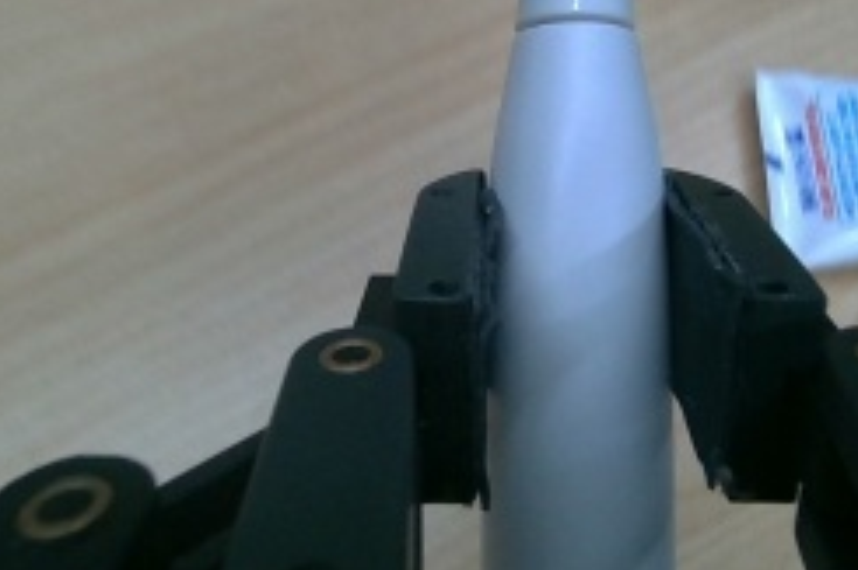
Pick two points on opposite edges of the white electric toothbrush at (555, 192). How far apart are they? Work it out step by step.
Physical size ≈ 2.1 cm
Endpoints: (495, 192), (663, 192)
Apparent size = 663 − 495 = 168 px
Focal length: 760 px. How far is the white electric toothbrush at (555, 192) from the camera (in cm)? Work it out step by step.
Depth = focal length × physical size ÷ apparent size = 760 × 2.1 ÷ 168 = 9.5 cm
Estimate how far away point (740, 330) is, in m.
0.076
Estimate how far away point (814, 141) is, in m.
0.209
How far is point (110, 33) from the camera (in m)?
0.225
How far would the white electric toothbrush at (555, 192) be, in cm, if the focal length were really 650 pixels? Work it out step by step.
Depth = focal length × physical size ÷ apparent size = 650 × 2.1 ÷ 168 = 8.1 cm
